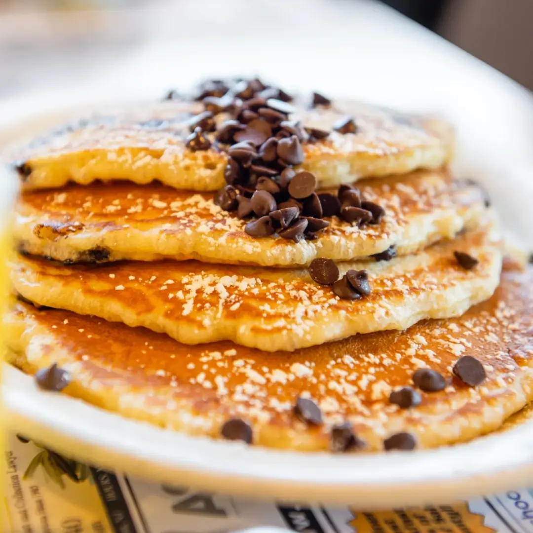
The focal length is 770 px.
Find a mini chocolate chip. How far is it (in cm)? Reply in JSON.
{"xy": [254, 132], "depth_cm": 22.9}
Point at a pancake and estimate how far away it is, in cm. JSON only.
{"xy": [268, 293], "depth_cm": 20.4}
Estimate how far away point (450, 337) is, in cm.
21.4
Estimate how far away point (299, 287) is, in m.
0.21
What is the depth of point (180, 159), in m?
0.22
